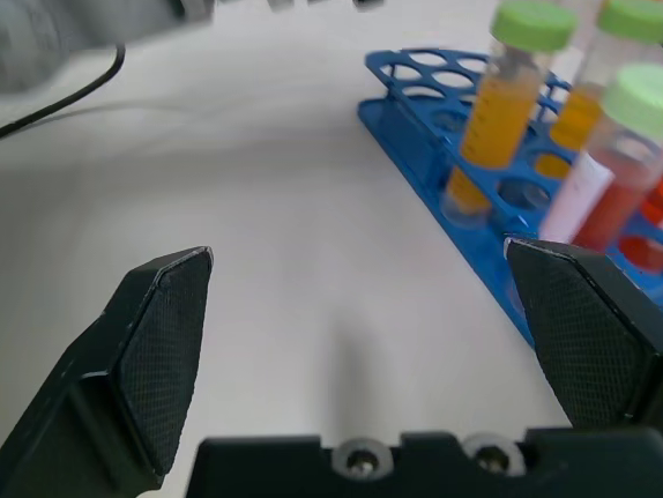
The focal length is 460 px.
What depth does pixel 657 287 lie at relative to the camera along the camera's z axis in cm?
19.2

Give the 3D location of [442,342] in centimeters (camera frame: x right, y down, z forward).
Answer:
(5.1, 4.3, 21.2)

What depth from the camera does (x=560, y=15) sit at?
0.632ft

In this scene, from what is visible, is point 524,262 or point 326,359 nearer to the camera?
point 524,262

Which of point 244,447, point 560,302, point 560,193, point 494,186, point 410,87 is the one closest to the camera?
point 244,447

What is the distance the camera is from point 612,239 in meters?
0.186

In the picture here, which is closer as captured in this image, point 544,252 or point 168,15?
point 544,252

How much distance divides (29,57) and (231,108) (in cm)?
16.0

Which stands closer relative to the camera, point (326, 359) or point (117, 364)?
point (117, 364)

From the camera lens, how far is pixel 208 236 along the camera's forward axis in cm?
24.1

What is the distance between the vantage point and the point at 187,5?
198 mm

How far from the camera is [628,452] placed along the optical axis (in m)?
0.047

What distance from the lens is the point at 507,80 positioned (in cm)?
20.8

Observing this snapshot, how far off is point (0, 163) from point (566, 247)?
11.90 inches

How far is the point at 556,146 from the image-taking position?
0.852 feet

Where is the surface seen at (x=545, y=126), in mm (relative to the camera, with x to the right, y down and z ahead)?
(127, -73, 274)

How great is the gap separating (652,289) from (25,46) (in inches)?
10.80

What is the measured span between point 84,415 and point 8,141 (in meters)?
0.290

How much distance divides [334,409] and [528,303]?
4.24 inches

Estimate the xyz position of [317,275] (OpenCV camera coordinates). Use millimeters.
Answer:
(-7, 14, 232)

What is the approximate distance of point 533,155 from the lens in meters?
0.254

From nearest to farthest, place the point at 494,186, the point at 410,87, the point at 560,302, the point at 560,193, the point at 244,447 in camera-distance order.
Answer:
the point at 244,447, the point at 560,302, the point at 560,193, the point at 494,186, the point at 410,87

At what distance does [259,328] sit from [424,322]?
0.257ft
